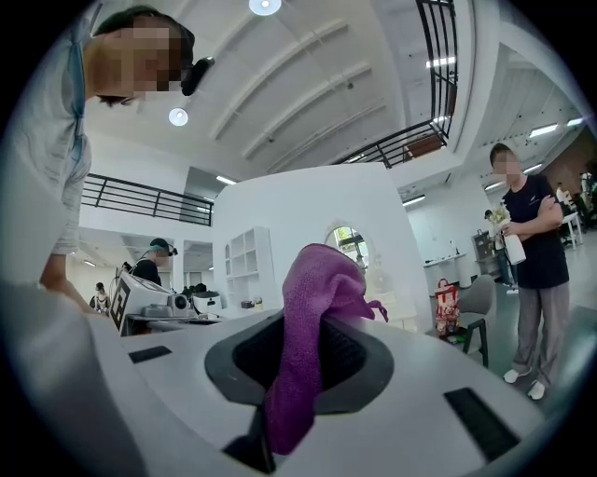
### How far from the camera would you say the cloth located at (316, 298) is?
0.3 feet

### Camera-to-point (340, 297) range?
0.3 feet

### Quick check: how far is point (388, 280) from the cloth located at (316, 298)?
3.8 feet

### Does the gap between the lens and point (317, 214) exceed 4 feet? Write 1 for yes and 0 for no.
1

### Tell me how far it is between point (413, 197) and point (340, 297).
12.4 feet

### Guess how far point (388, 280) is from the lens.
3.2 feet

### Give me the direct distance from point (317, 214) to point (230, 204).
7.5 feet

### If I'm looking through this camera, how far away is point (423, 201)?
9.3 feet

